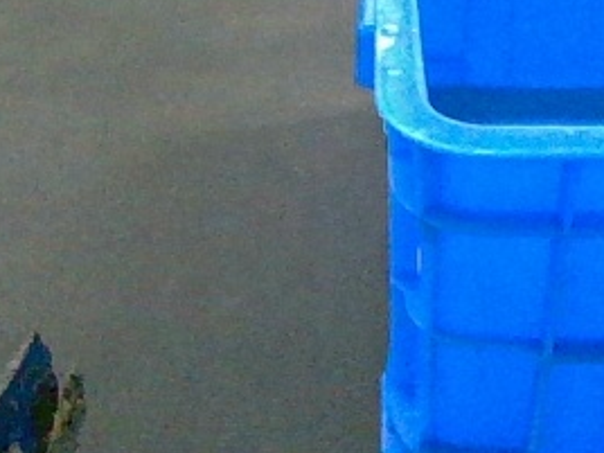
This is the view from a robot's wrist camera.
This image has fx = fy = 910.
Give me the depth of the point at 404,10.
30.2cm
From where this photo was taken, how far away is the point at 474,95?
56.2cm
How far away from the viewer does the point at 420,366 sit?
30.0cm
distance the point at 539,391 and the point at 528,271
4.6cm
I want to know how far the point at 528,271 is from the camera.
26.3cm
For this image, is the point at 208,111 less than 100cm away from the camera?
Yep
